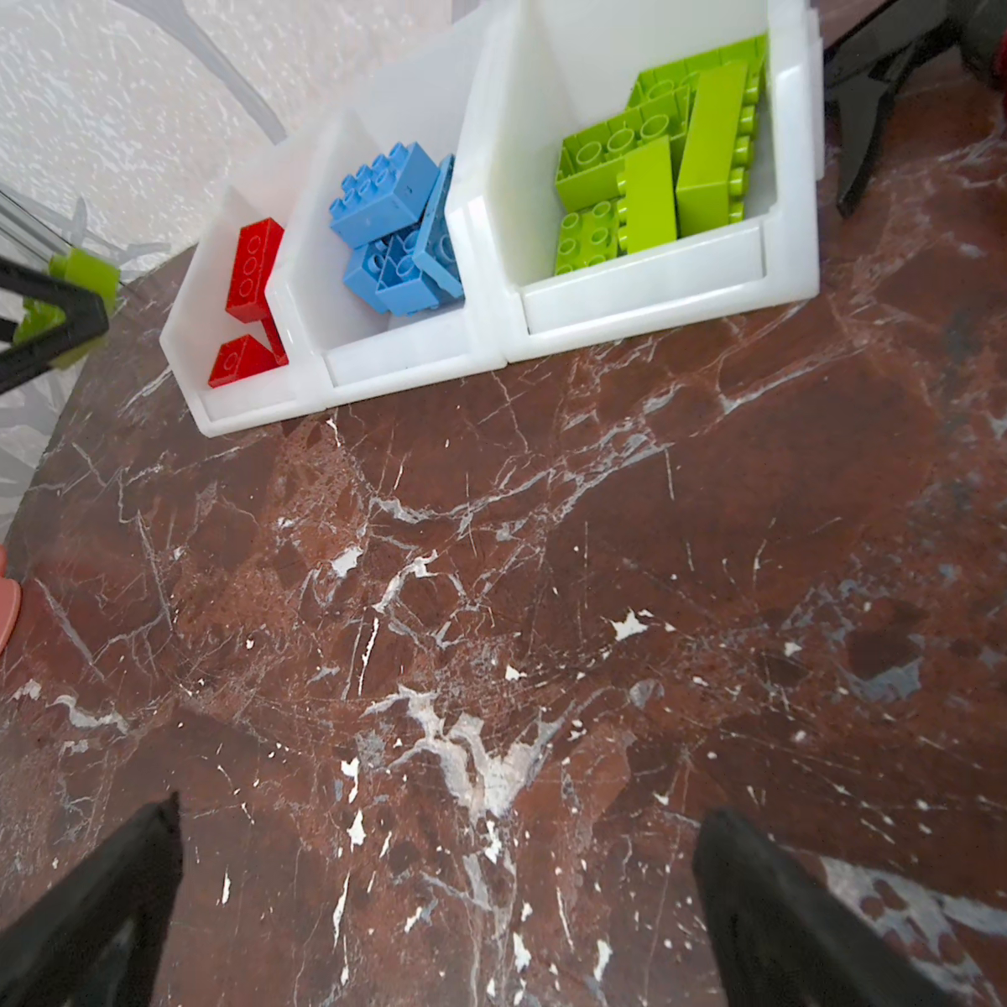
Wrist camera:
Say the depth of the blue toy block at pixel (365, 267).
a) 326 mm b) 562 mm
a)
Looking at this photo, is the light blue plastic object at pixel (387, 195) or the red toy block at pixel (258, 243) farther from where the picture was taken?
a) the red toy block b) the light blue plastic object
a)
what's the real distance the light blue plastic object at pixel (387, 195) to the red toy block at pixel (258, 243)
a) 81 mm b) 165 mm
b)
